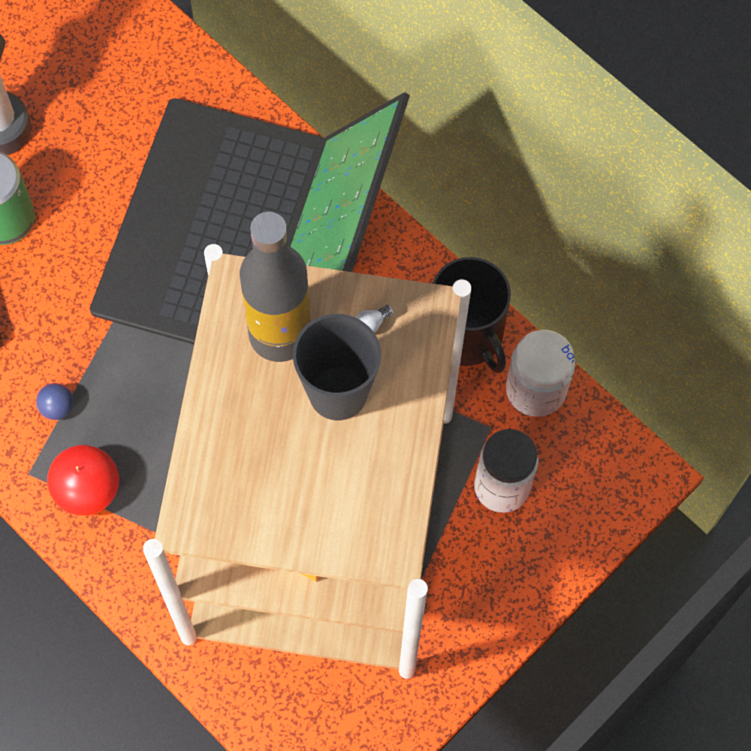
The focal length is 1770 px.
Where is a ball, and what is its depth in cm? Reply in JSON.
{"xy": [54, 401], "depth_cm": 201.7}
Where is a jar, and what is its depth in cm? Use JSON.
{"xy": [540, 373], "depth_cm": 196.6}
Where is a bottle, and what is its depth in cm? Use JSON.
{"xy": [273, 290], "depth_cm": 154.0}
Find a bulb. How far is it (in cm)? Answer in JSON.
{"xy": [375, 317], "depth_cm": 167.7}
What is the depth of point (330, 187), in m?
2.08
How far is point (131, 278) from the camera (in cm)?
210.5
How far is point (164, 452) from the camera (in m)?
2.04
